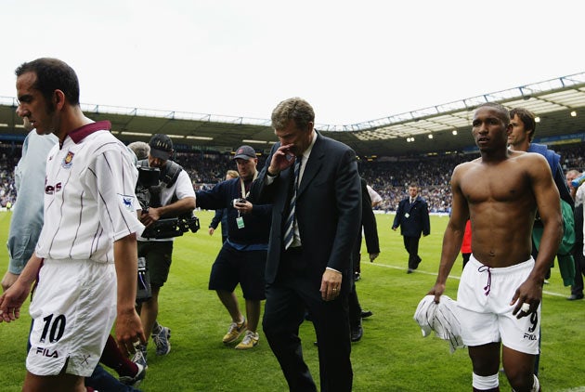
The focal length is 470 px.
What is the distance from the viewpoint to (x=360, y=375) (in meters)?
4.46

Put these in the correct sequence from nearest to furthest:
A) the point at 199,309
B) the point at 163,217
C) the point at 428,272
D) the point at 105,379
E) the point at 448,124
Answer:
1. the point at 105,379
2. the point at 163,217
3. the point at 199,309
4. the point at 428,272
5. the point at 448,124

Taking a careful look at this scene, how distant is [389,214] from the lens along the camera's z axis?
45062 mm

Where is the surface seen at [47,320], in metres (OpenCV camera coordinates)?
(-1.13, 0.58, 2.19)

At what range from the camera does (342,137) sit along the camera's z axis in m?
55.5

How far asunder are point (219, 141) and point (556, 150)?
38.1 m

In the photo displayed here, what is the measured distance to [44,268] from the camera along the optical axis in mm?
2299

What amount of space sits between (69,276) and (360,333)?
4.08 metres

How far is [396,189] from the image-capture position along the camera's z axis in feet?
209

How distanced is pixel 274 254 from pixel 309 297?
39 cm

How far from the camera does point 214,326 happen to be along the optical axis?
249 inches

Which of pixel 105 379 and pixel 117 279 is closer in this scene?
pixel 117 279

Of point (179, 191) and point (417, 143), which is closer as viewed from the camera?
point (179, 191)

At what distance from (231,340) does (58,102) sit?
12.8 ft

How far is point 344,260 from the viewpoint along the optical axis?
3.05m

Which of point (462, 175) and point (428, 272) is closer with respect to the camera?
point (462, 175)

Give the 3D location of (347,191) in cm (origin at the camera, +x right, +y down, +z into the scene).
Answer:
(37, -3, 316)

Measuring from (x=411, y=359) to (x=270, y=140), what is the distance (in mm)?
54425

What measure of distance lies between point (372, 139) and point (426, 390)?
53887 mm

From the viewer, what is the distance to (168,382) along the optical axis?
4.31 metres

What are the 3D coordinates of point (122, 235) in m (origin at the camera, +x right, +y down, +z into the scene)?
(-0.77, 0.18, 2.14)

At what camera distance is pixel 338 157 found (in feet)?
10.7

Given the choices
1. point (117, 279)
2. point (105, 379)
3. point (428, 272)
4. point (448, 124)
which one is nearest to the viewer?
point (117, 279)
